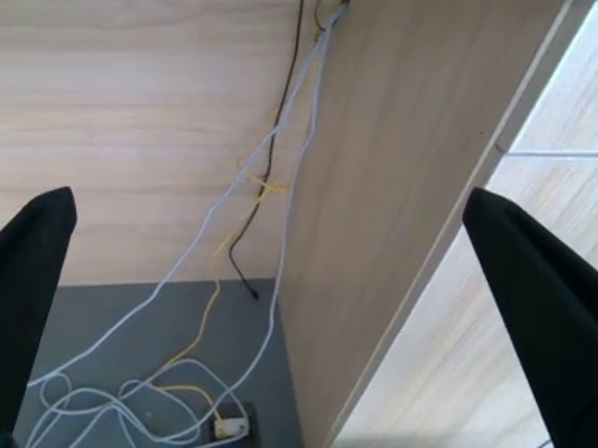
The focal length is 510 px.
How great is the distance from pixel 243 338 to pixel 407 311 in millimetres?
646

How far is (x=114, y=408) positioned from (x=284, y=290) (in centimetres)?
44.7

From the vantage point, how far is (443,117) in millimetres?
555

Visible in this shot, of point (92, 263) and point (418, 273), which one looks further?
point (92, 263)

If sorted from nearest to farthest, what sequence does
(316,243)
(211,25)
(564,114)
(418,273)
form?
(564,114), (418,273), (211,25), (316,243)

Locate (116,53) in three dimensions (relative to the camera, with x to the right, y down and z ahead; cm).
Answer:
(-29.9, -27.6, 84.3)

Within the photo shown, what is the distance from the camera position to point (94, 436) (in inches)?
40.41

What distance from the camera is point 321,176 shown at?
94.0 centimetres

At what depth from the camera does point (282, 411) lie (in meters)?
1.127

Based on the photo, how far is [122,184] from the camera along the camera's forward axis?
1040 millimetres

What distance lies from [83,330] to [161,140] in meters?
0.487

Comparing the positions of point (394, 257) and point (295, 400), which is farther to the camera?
point (295, 400)

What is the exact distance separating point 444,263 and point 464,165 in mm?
107

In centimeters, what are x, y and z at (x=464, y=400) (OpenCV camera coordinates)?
(24.6, 26.9, 83.8)

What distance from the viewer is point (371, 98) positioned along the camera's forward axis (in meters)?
0.724

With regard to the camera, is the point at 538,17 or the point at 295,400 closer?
the point at 538,17

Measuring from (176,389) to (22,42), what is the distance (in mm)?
733

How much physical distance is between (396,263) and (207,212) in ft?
1.872

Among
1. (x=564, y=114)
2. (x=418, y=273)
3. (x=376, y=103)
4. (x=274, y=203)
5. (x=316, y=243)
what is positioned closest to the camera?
(x=564, y=114)

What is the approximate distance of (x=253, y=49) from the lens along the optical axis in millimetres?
882

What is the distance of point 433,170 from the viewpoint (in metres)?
0.573

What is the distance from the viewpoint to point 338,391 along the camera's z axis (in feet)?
2.888

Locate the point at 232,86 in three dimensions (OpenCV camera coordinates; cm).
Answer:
(-11.7, -23.7, 92.6)
